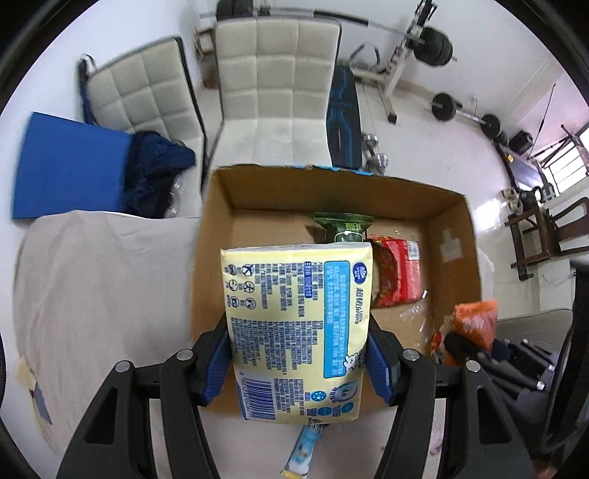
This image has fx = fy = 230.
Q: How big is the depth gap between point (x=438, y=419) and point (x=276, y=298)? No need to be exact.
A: 17 centimetres.
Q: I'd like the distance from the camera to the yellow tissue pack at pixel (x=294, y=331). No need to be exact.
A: 9 centimetres.
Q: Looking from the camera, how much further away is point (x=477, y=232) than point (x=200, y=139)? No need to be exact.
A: 48 centimetres.
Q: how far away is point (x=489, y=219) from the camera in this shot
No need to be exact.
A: 120 centimetres.
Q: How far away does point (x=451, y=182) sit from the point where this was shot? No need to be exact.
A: 122 centimetres.
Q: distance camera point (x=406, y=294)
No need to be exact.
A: 26 centimetres.
